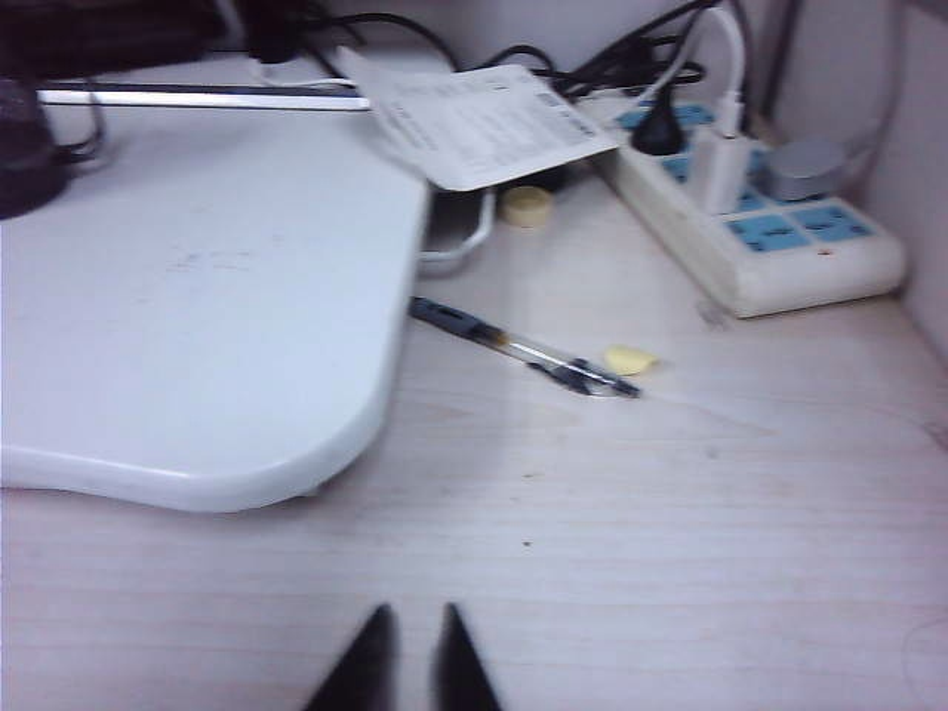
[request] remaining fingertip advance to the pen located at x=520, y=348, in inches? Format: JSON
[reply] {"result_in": 8.8}
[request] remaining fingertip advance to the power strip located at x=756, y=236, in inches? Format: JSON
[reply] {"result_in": 10.9}
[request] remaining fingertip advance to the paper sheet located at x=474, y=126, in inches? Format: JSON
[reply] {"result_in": 14.0}
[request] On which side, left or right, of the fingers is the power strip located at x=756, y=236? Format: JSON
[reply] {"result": "right"}
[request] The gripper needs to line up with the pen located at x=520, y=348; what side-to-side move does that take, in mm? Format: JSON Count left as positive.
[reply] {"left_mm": -23}
